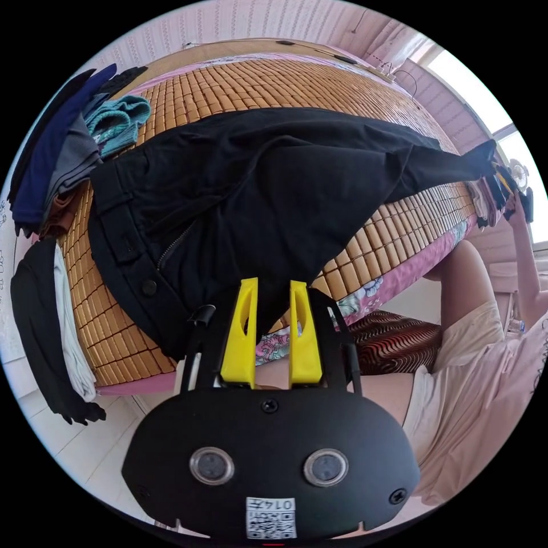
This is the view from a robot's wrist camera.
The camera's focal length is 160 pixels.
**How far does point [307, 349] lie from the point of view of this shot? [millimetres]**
72 millimetres

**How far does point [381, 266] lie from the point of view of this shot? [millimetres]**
216 millimetres

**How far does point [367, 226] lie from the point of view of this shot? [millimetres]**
215 millimetres

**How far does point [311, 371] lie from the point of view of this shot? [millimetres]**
62 millimetres

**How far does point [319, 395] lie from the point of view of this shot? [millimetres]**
48 millimetres

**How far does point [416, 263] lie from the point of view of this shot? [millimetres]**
238 millimetres

